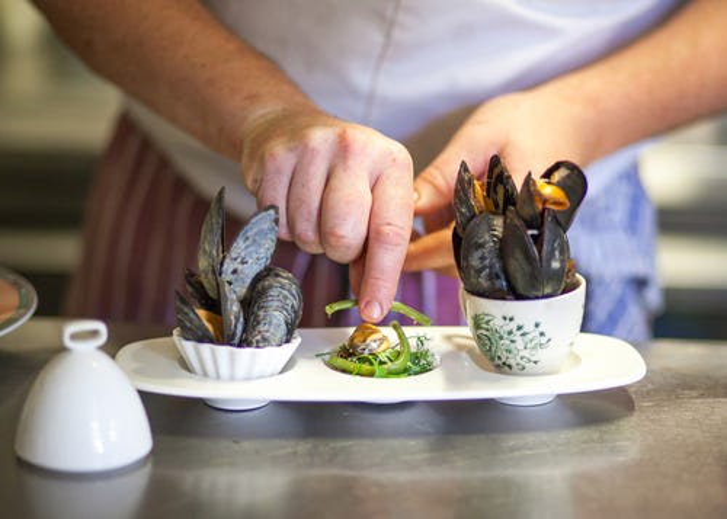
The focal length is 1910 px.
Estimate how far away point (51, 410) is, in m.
0.999
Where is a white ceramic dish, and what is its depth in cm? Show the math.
Position in the image: (343, 387)
Opposite edges: (130, 374), (644, 369)
Span in pixels = √((644 − 130)² + (374 − 369)²) = 514 px
Real span ≈ 29.6 cm
Depth = focal length × real span / span in pixels = 1910 × 29.6 / 514 = 110.0 cm
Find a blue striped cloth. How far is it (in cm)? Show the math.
Position in the image: (618, 250)
Opposite edges: (612, 156), (623, 338)
Span in pixels = √((623 − 612)² + (338 − 156)²) = 182 px
Real span ≈ 14.2 cm
Depth = focal length × real span / span in pixels = 1910 × 14.2 / 182 = 149.0 cm
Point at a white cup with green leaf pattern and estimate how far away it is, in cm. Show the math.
Position in the image: (527, 330)
Opposite edges: (470, 330), (579, 329)
Span in pixels = √((579 − 470)² + (330 − 329)²) = 109 px
Real span ≈ 6.2 cm
Depth = focal length × real span / span in pixels = 1910 × 6.2 / 109 = 108.6 cm
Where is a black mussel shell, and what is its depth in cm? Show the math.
Position in the image: (211, 244)
Opposite edges: (208, 294), (221, 188)
Span in pixels = √((221 − 208)² + (294 − 188)²) = 107 px
Real span ≈ 6.1 cm
Depth = focal length × real span / span in pixels = 1910 × 6.1 / 107 = 108.9 cm
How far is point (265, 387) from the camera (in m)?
1.071
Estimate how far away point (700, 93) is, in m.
1.409
